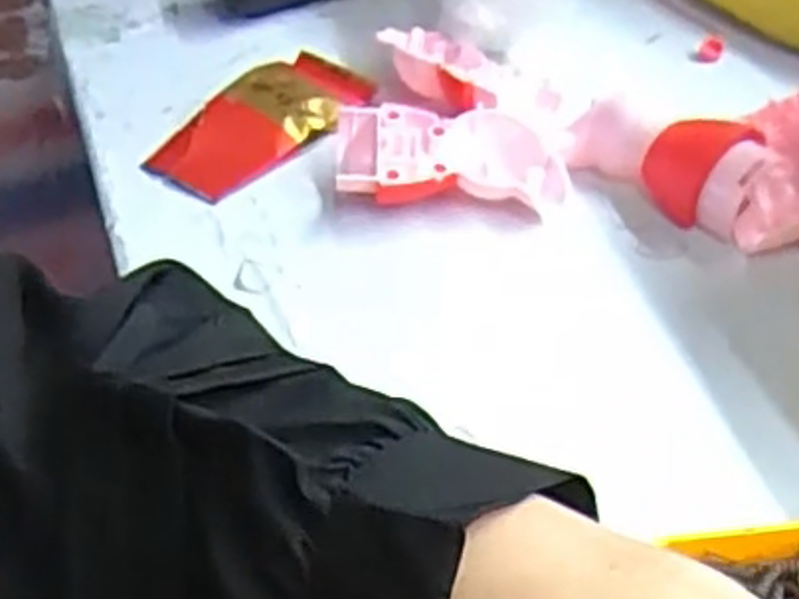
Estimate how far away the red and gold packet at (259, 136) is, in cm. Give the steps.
Endpoints: (167, 183), (343, 67)
Actual size ≈ 10.5 cm
Size in pixels = √((343 − 167)² + (183 − 67)²) = 211 px
Focal length ≈ 1130 px
Distance from the camera = focal length × actual size ÷ size in pixels = 1130 × 10.5 ÷ 211 = 56.2 cm
